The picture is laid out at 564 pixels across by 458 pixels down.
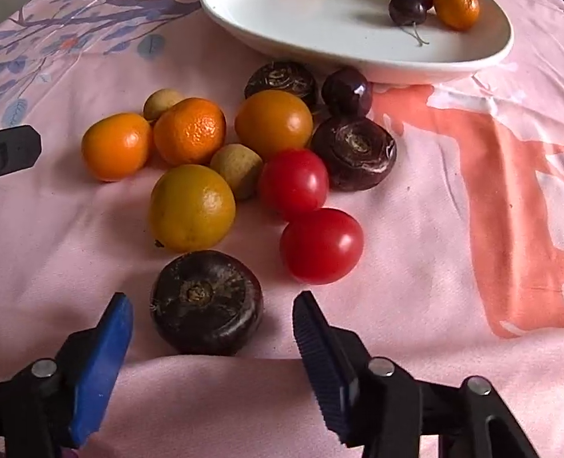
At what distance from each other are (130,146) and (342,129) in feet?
0.339

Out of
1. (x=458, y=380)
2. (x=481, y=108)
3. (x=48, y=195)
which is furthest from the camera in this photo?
(x=481, y=108)

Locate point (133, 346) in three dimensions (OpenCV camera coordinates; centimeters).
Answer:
(-5.8, 4.8, 12.7)

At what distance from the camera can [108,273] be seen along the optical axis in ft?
0.475

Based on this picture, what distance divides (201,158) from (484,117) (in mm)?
175

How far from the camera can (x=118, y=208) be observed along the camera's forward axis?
0.164m

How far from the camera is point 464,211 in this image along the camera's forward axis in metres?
0.158

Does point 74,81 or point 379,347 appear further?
point 74,81

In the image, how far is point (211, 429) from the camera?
0.100m

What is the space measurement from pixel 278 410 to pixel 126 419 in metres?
0.051

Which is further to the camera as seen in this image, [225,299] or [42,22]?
[42,22]

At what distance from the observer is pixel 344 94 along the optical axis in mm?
169

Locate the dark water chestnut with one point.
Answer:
(207, 302)

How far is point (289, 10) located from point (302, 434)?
28.9 cm

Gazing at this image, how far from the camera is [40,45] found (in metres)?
0.282

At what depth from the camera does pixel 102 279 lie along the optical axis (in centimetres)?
14.3

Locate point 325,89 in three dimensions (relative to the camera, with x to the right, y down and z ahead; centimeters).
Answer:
(2.5, -7.2, 17.5)

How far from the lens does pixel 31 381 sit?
2.35 inches
